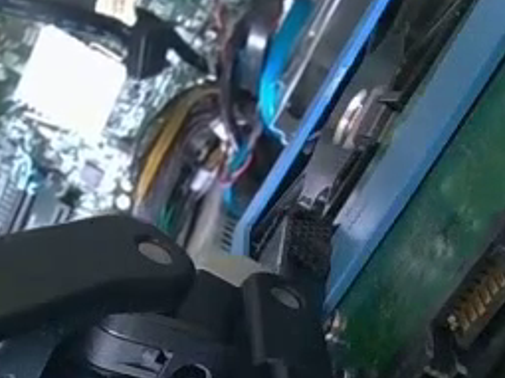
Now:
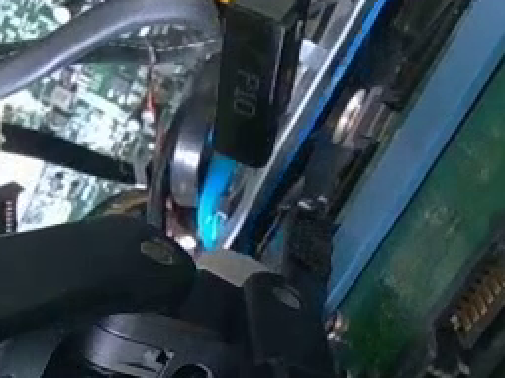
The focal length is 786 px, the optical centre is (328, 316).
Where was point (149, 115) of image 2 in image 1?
[210, 35]
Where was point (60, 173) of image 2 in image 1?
[137, 83]
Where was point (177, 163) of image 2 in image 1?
[248, 48]
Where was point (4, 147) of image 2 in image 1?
[136, 21]
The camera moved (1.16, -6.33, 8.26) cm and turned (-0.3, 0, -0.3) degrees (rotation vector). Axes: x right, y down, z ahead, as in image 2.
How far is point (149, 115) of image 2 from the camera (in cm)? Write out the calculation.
In image 1: (210, 35)
Lens distortion: small
Corrected for the turn = (210, 35) rotated by (0.3, 0, 0.3) degrees = (211, 30)
Parallax in y = 30 - 115 = -85 px
Pixels from centre = 30 - 316 = -286 px
Depth = (focal length * move down - pixels from centre * move ahead) / parallax = (786 * (-6.33) - (-286) * 8.26) / (-85) = (-4975.38 - (-2362.36)) / (-85) = -2613.02 / (-85) = 30.7 cm
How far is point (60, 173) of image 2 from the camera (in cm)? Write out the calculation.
In image 1: (137, 83)
Lens distortion: small
Corrected for the turn = (137, 83) rotated by (0.3, 0, 0.3) degrees = (138, 78)
Parallax in y = 78 - 173 = -95 px
Pixels from centre = 78 - 316 = -238 px
Depth = (focal length * move down - pixels from centre * move ahead) / parallax = (786 * (-6.33) - (-238) * 8.26) / (-95) = (-4975.38 - (-1965.88)) / (-95) = -3009.5 / (-95) = 31.7 cm
